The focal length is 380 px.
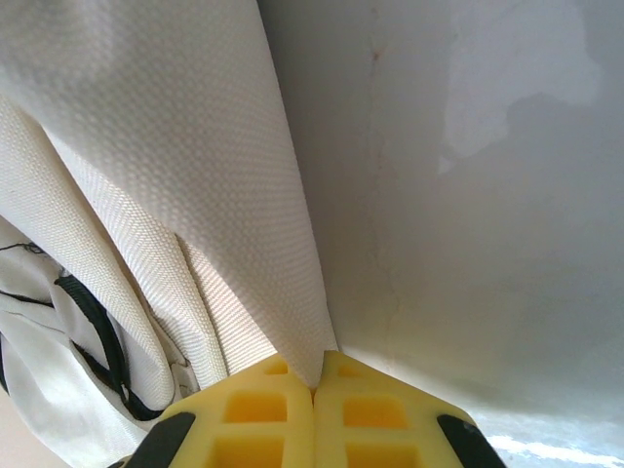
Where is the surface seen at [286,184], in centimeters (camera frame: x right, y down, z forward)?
(-0.4, -0.8, 6.4)

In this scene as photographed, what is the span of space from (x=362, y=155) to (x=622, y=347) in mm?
51

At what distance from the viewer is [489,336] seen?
2.86 inches

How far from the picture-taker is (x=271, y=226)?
62 millimetres

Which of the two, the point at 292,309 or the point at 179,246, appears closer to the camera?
the point at 292,309

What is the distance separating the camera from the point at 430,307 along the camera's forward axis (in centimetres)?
7.8

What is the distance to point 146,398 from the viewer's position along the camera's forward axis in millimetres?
130

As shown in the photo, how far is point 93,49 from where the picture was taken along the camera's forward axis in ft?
0.138

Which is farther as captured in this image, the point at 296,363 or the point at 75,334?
the point at 75,334

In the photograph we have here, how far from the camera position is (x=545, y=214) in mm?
56

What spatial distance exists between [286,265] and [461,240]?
0.031 m

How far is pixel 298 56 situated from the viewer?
69mm

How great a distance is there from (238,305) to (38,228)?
6.0cm

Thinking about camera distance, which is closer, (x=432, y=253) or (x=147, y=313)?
(x=432, y=253)

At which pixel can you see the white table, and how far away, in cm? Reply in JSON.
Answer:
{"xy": [468, 195], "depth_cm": 6.1}

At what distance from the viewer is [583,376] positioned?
0.065m

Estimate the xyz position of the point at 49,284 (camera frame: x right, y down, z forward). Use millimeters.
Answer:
(-97, 19, 142)

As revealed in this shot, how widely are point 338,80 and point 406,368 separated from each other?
66mm
